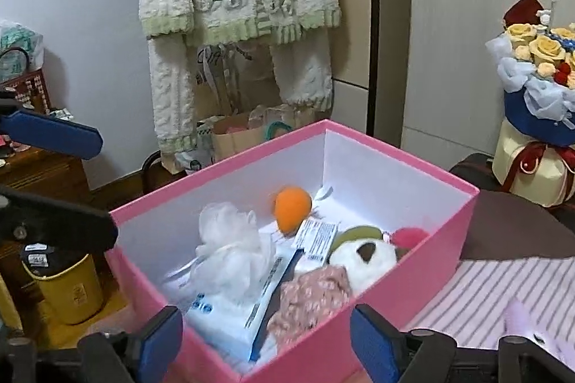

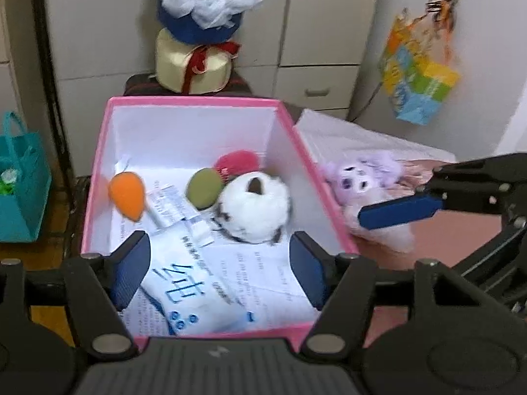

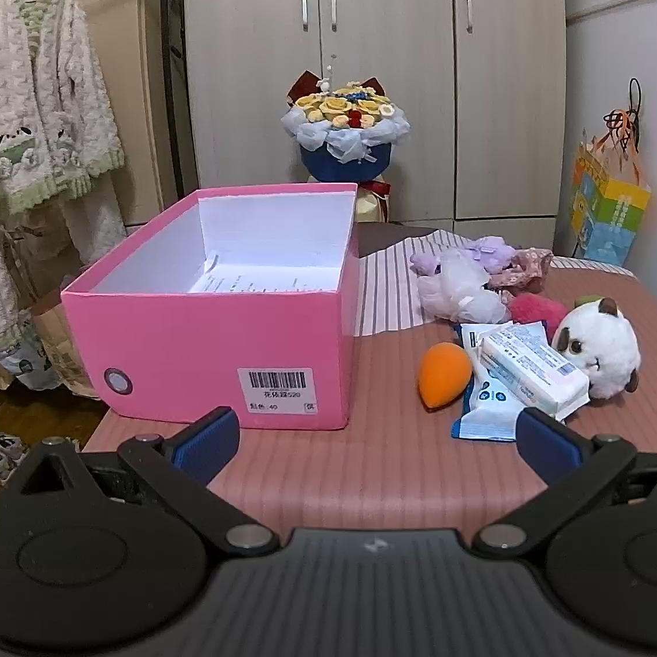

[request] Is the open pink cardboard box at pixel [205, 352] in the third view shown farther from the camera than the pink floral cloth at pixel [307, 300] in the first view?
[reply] Nope.
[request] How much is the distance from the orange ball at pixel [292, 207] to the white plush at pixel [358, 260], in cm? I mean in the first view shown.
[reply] 13.1
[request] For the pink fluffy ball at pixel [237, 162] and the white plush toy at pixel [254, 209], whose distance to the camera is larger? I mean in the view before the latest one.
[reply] pink fluffy ball
